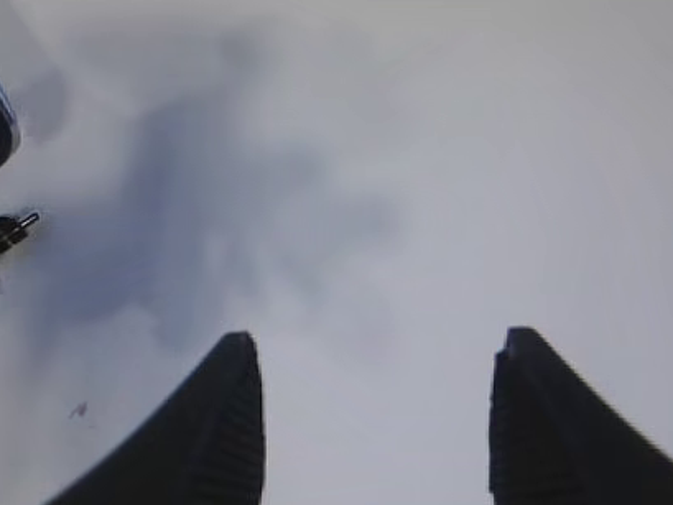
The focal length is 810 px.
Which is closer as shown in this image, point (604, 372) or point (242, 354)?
point (242, 354)

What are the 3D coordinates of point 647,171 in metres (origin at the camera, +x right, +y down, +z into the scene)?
(0.168, -0.043, 0.428)

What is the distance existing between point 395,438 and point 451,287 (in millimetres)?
79

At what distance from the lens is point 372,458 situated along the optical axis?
39.8 cm

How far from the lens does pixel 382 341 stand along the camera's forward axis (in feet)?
1.336

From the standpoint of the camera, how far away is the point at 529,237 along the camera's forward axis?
41.9 cm

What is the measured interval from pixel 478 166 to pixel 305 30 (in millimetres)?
121

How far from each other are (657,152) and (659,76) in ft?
0.147

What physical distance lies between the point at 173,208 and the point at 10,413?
0.396ft

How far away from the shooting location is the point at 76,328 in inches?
15.92

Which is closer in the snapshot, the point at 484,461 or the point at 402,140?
the point at 484,461

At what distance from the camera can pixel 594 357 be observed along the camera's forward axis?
16.12 inches

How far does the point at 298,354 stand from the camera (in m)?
0.405

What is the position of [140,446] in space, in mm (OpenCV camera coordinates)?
(-20, 20, 88)

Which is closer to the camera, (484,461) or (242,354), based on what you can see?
(242,354)

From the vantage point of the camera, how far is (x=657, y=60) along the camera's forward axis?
440 millimetres

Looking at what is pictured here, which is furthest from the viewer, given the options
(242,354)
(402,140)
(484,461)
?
(402,140)

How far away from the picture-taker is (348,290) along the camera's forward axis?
411 mm

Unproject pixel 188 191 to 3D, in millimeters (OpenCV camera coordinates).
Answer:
(-76, -31, 418)

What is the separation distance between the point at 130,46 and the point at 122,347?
0.158 meters

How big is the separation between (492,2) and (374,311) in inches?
7.37

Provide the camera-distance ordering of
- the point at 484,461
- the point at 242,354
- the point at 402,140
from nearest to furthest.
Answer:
the point at 242,354 < the point at 484,461 < the point at 402,140

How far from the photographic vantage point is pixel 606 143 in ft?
1.411
